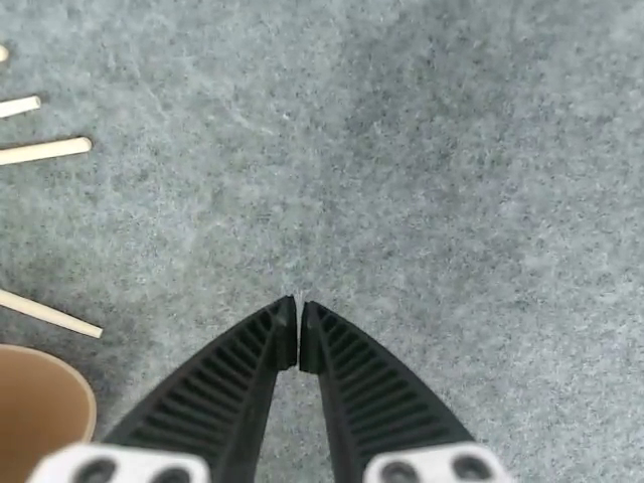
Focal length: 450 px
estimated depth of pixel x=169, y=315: 19.7 cm.
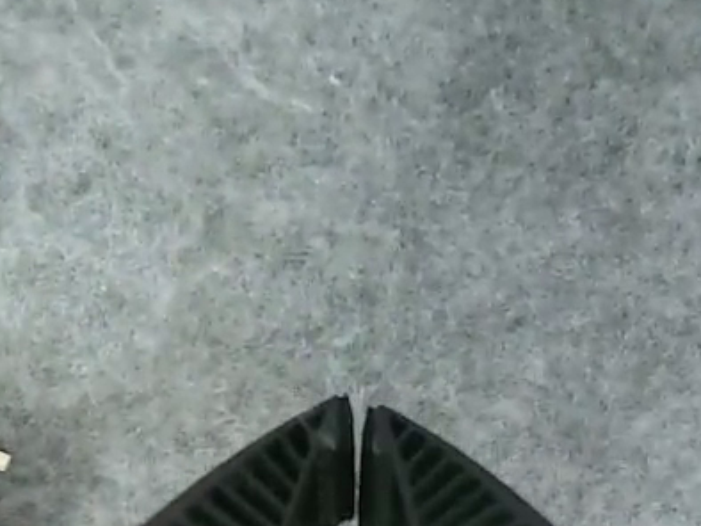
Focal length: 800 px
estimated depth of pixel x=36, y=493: 20.4 cm.
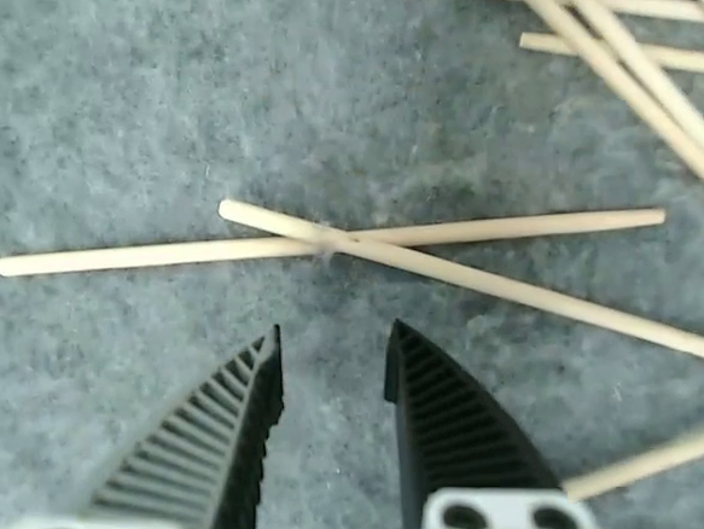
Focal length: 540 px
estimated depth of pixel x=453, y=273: 15.7 cm.
